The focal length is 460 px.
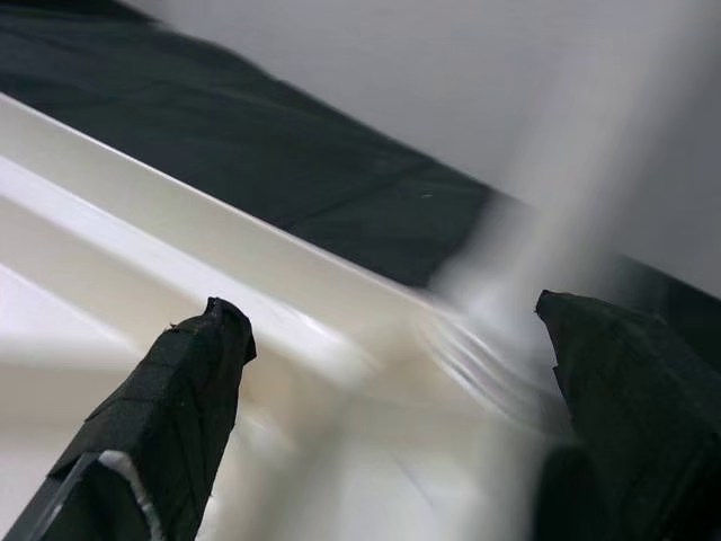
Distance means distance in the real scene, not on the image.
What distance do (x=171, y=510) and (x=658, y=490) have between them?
70mm

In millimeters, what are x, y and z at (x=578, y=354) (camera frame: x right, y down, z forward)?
(41, 16, 88)

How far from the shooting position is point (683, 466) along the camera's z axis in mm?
61

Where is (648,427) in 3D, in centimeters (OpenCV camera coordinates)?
(4.2, 2.3, 6.8)

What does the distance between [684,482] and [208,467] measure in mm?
72

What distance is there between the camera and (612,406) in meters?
0.076

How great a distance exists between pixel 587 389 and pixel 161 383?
7.2 centimetres

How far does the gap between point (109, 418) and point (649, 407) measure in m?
0.077

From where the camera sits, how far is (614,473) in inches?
2.89

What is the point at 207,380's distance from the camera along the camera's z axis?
0.079 m

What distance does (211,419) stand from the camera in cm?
8.1

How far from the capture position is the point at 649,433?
6.7 centimetres

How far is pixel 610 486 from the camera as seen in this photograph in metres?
0.074

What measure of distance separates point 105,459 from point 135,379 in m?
0.013

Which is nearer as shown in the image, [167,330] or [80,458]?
[80,458]

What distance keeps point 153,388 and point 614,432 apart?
72 mm

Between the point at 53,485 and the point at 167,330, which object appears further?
the point at 167,330

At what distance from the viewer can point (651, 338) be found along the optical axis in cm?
7.3

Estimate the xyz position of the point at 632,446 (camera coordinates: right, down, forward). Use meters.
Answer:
(0.042, 0.027, 0.070)

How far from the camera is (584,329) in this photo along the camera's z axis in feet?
0.283
